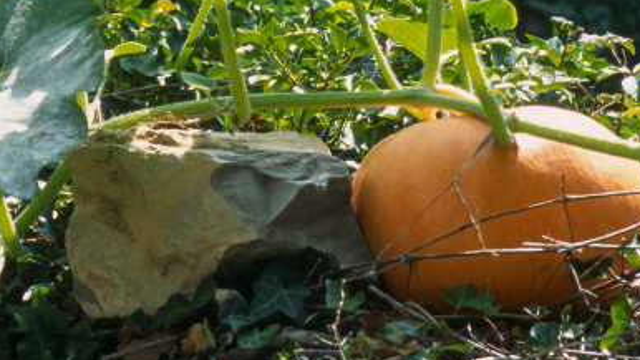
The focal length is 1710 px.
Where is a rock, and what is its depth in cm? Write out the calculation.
Pixel: (199, 209)
Opposite edges: (67, 233), (349, 186)
Apparent size = sqrt((349 - 67)^2 + (233 - 186)^2) = 286 px
Real size ≈ 23.0 cm
Depth = focal length * real size / apparent size = 1710 * 23.0 / 286 = 137.5 cm
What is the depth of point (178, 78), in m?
1.68
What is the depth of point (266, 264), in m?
1.39
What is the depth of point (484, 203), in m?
1.38
